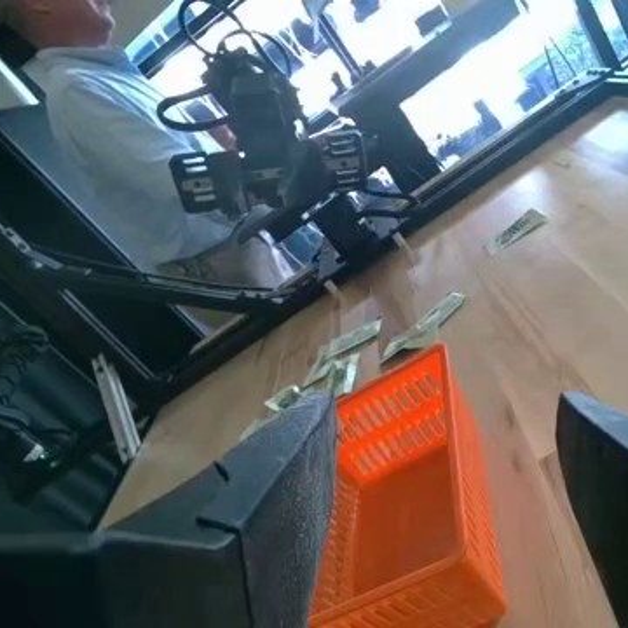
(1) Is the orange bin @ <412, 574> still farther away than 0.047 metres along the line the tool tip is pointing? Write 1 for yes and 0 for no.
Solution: 1
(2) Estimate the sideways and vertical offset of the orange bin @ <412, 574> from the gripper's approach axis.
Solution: 0.005 metres to the left, 0.110 metres down
